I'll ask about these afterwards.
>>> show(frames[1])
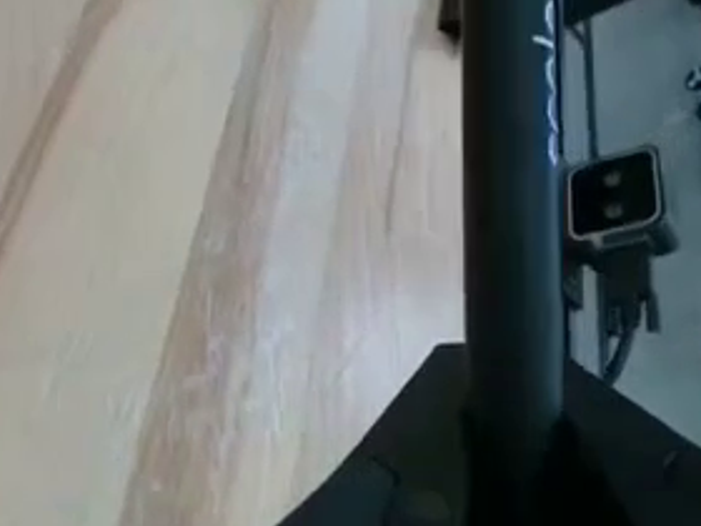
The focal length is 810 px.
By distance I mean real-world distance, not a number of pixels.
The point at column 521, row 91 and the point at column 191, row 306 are 138 millimeters apart.
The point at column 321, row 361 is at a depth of 235 millimeters.
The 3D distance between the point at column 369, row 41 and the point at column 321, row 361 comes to 131 millimeters.
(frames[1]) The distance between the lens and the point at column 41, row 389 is 172 millimeters.
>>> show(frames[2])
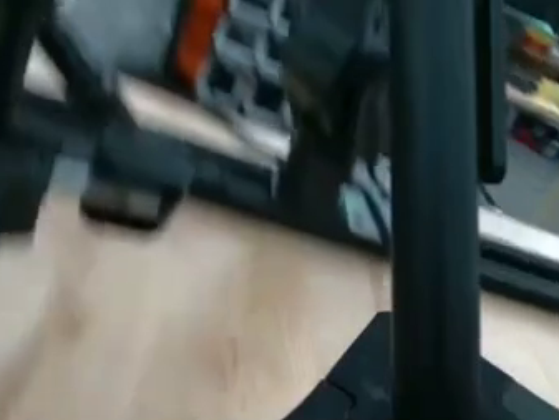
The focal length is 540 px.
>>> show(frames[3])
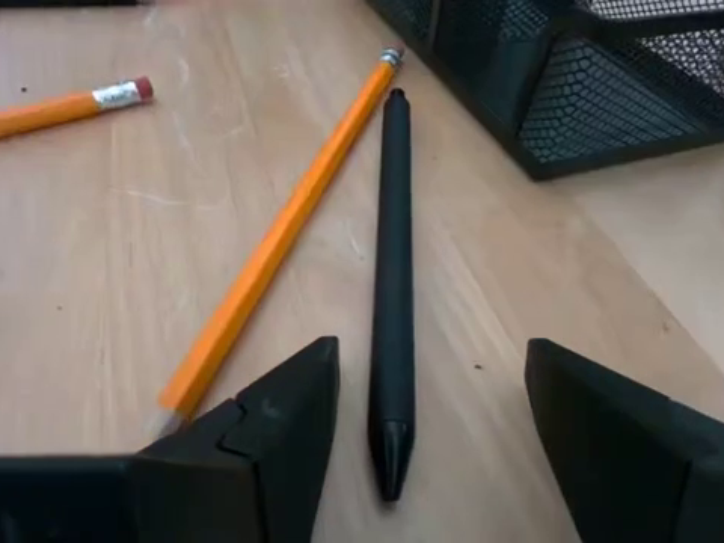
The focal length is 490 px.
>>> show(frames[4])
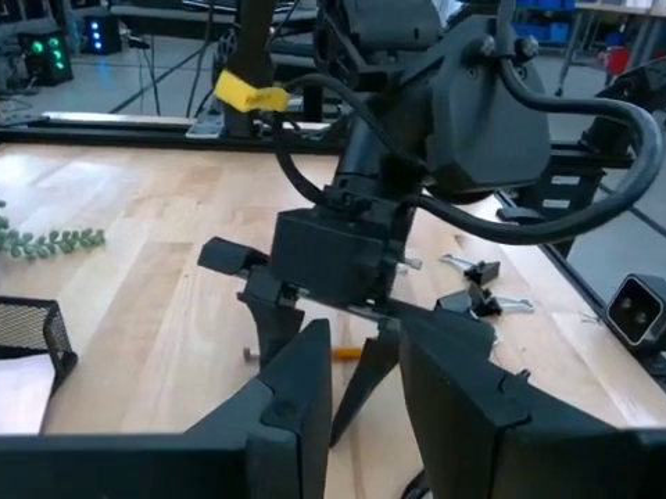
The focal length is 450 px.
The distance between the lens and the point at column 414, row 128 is 220 millimeters.
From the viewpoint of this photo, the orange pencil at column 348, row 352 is 337 millimeters away.
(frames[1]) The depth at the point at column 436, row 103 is 327 millimeters.
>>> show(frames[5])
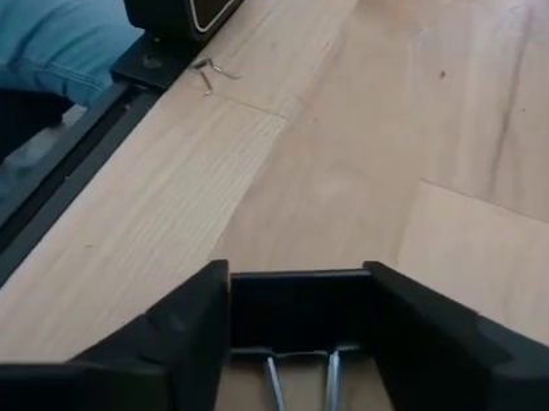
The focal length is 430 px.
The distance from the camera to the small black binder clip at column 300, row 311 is 99 millimeters.
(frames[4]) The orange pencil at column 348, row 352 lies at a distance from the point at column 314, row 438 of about 271 millimeters.
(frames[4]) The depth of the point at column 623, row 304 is 366 millimeters.
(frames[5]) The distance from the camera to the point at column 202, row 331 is 75 millimeters.
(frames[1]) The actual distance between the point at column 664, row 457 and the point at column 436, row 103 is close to 268 millimeters.
